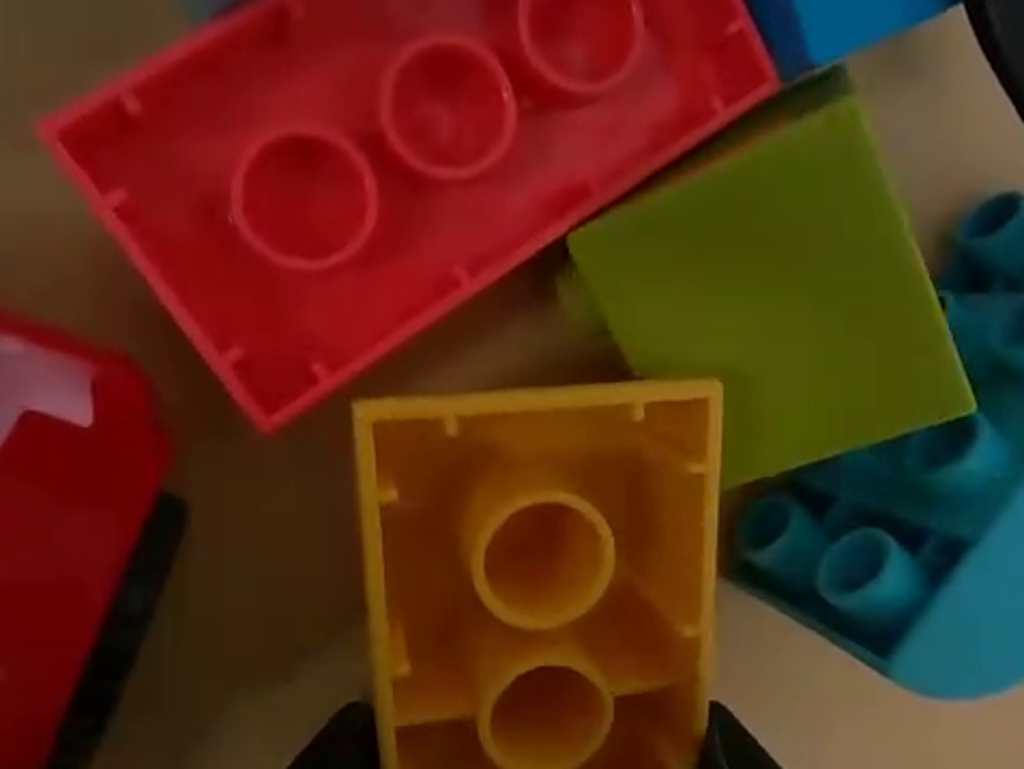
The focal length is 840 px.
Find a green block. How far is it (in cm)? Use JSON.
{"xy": [765, 269], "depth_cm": 7.9}
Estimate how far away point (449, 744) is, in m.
0.085
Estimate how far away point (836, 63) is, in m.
0.088
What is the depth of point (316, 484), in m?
0.094
